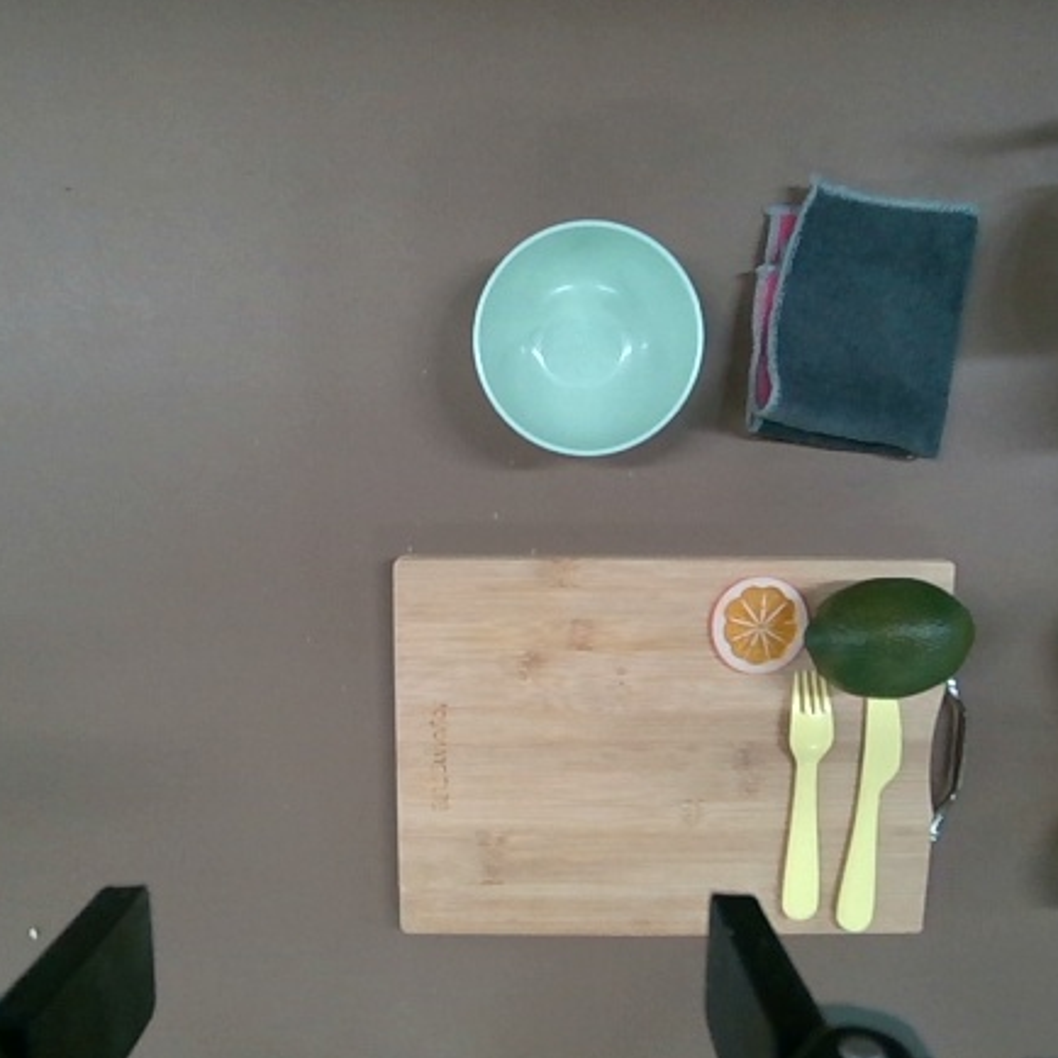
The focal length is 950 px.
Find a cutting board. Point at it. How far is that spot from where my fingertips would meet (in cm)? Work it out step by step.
Where the fingertips would meet: pixel (438, 915), depth ≈ 16.4 cm
Cutting board: pixel (664, 739), depth ≈ 57.2 cm
Ahead = object depth − fingertip depth = 57.2 − 16.4 = 40.8 cm
Right of the fingertips ≈ 11.0 cm
Down from the fingertips ≈ 4.2 cm
Straight-line distance = √(ahead² + right² + down²) = √(40.8² + 11.0² + 4.2²) = 42.5 cm
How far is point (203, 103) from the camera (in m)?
0.528
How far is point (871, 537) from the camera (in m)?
0.563
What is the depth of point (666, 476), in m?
0.559
